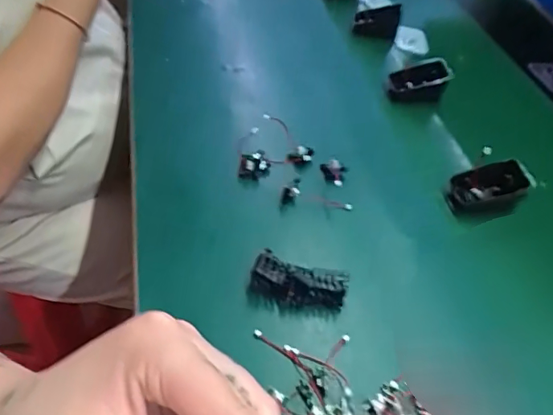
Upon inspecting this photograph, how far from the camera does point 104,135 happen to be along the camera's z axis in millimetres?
611

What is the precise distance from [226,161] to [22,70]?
51.3 cm

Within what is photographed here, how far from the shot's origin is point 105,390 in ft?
0.54

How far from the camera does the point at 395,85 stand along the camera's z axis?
634 mm

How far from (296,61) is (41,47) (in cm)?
34.6

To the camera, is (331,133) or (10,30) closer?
(10,30)

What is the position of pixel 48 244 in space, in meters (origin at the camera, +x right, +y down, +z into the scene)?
(-0.300, 0.049, 0.617)

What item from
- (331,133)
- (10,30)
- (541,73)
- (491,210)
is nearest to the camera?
(10,30)

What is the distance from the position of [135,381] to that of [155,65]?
87.5cm

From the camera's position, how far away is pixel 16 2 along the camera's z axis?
0.45 metres

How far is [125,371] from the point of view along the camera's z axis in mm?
166

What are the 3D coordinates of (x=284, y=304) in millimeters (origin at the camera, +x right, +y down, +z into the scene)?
(6, 80, 401)

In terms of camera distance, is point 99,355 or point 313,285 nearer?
point 99,355

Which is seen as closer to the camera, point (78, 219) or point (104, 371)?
point (104, 371)

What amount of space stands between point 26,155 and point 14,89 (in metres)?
0.06

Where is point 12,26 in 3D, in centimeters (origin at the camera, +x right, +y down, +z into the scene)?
(-25.4, -17.4, 44.8)

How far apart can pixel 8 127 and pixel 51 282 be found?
0.867 ft

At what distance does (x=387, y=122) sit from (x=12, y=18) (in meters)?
0.45

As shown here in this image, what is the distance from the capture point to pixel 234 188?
0.97 m

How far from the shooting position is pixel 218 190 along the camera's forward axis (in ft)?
3.34

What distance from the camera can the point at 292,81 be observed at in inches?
30.30

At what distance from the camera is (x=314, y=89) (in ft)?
2.45

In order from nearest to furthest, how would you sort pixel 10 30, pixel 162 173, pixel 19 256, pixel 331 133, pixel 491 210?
1. pixel 10 30
2. pixel 491 210
3. pixel 19 256
4. pixel 331 133
5. pixel 162 173
